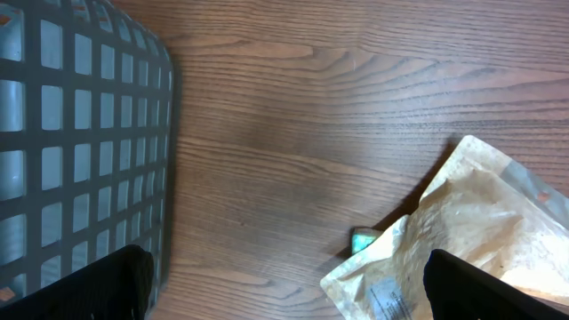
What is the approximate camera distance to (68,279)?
0.068 meters

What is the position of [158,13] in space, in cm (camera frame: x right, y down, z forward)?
(-15.3, -17.8, 34.6)

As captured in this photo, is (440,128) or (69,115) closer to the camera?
(69,115)

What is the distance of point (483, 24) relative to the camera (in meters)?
0.287

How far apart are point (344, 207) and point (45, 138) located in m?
0.275

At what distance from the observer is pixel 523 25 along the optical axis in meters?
0.281

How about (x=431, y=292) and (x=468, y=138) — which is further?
(x=468, y=138)

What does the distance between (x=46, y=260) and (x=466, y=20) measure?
40.5 cm

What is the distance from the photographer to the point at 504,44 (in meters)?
0.286

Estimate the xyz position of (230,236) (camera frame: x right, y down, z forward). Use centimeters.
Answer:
(-6.9, 9.6, 36.5)

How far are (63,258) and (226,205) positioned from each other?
18.5 centimetres

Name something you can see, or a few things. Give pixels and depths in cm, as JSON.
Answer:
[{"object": "pouch", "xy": [481, 236], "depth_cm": 22.0}]

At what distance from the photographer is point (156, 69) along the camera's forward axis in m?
0.276

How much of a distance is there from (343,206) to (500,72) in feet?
0.698

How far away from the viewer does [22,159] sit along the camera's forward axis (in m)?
0.154

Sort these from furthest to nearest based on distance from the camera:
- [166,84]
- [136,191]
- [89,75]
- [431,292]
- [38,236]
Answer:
[166,84], [136,191], [89,75], [38,236], [431,292]

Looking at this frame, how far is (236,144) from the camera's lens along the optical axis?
0.348 metres

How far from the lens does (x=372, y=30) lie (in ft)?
1.004
